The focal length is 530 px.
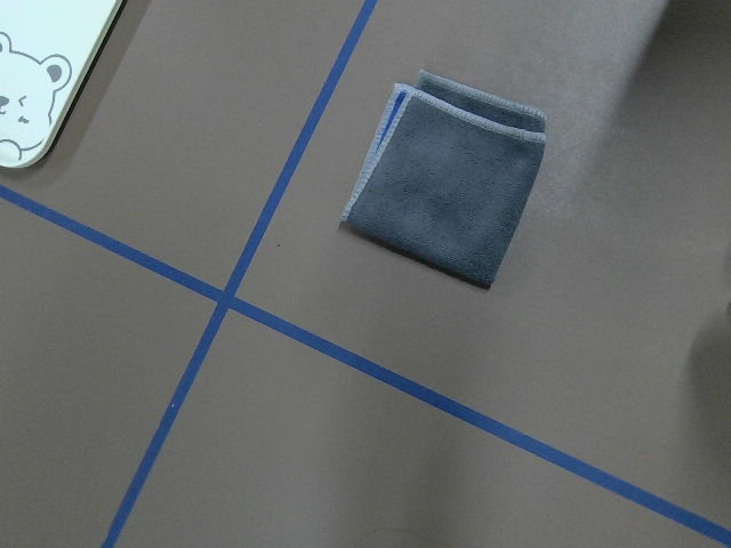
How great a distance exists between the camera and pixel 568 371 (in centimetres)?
37.5

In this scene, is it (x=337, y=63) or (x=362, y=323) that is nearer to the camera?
(x=362, y=323)

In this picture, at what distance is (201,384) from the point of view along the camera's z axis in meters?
0.414

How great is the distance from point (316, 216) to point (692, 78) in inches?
11.77

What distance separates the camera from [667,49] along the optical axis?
0.395m

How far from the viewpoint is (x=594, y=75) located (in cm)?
40.0

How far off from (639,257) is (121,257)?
1.323 feet

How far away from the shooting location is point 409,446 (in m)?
0.384

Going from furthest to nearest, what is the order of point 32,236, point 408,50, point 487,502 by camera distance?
point 32,236, point 408,50, point 487,502

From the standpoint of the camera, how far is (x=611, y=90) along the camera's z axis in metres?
0.397

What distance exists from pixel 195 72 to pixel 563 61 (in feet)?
0.989

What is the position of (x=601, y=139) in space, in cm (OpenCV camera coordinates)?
(17.5, -9.9, 39.3)

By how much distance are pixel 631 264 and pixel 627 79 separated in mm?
141

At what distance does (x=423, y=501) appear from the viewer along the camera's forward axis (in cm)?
37.8

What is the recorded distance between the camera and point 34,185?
18.16 inches

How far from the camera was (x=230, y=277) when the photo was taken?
42.3cm

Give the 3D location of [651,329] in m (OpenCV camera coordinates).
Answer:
(0.200, 0.040, 0.370)

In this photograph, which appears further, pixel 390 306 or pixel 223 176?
pixel 223 176

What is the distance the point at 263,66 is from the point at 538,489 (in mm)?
391

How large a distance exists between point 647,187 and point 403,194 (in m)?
0.176

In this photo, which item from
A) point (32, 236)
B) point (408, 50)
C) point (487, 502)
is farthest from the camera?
point (32, 236)

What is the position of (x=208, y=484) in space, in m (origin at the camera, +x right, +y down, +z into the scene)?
(-0.121, 0.162, 0.403)

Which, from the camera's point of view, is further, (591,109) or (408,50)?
(408,50)
